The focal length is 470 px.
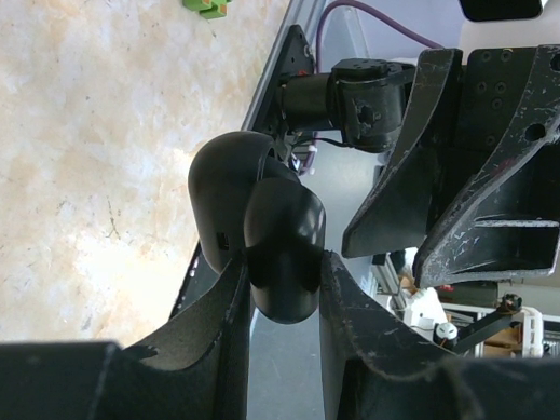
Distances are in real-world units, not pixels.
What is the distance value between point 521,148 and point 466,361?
0.17 m

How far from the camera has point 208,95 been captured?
1.345 feet

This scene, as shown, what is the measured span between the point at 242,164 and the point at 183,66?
27.3cm

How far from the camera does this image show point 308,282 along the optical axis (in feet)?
0.44

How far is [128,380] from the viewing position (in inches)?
1.54

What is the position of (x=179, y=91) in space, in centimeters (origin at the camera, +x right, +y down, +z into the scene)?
(-8.1, -9.5, 37.5)

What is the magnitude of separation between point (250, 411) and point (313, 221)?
420 millimetres

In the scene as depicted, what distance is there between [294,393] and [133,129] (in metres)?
0.41

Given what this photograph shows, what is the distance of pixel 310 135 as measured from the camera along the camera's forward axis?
58.2cm

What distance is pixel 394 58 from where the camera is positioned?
0.83 m

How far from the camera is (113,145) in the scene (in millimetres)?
314

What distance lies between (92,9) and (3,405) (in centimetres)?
31.3

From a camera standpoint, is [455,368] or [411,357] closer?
[455,368]

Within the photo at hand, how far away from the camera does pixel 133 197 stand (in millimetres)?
333

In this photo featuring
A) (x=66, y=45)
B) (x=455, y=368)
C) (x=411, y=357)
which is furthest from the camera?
(x=66, y=45)

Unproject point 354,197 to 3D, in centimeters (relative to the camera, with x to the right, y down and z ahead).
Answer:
(12.8, -2.2, 80.3)

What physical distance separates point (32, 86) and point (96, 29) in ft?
0.21

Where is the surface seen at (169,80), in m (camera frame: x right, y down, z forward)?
(-0.086, -0.101, 0.363)

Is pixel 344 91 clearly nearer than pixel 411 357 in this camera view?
No

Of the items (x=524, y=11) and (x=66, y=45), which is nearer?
(x=524, y=11)

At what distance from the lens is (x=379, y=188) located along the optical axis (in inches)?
8.42

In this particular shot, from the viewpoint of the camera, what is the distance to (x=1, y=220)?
0.25 meters

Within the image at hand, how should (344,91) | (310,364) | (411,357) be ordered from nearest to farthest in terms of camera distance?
1. (411,357)
2. (344,91)
3. (310,364)
